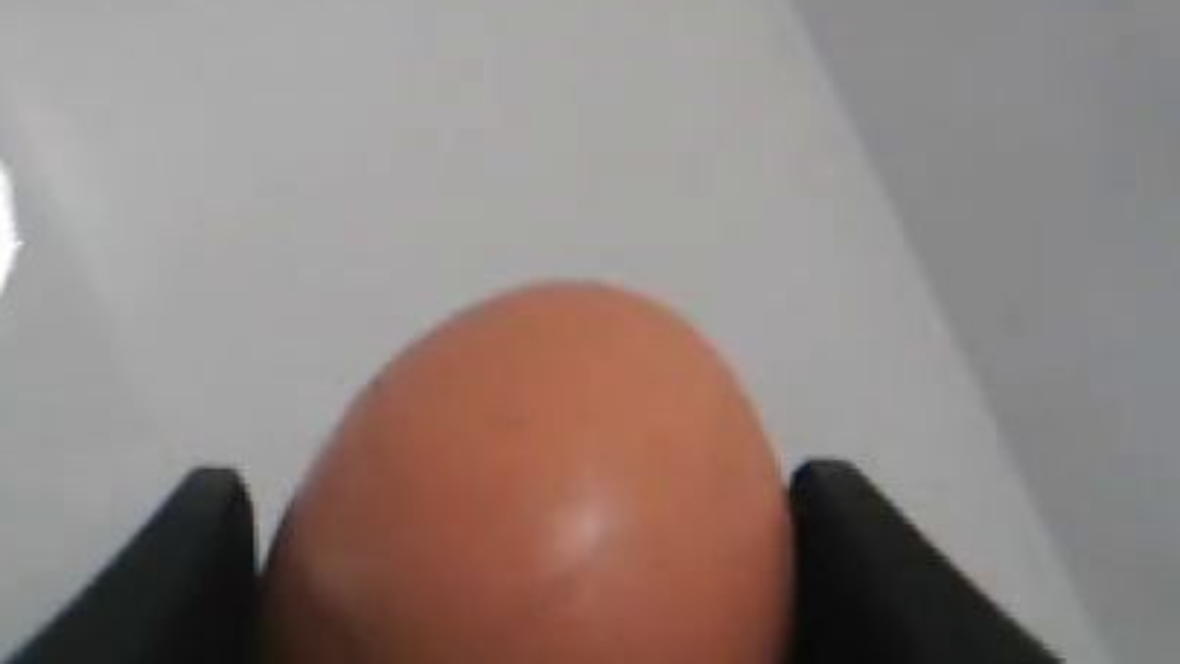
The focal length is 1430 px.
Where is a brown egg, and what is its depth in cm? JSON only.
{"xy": [525, 610], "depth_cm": 9.1}
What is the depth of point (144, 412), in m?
0.624
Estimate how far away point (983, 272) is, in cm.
81.0
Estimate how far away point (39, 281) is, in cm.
61.0
